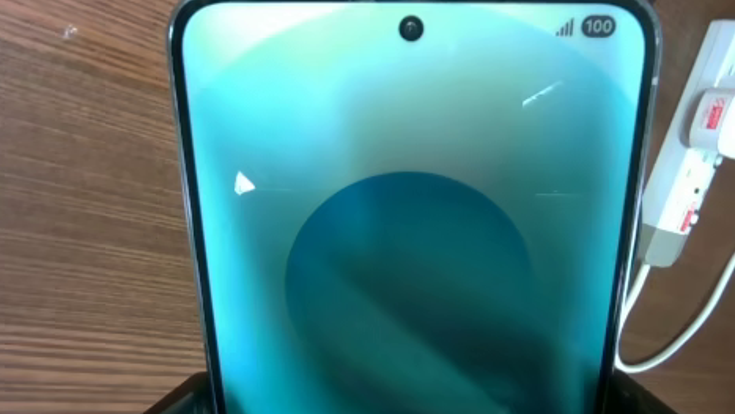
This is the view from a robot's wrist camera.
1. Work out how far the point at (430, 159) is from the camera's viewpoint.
About 7.9 cm.
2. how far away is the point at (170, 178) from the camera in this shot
About 25.7 cm.
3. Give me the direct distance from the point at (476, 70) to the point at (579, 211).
About 2.7 cm.
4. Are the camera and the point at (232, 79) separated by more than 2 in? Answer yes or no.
Yes.
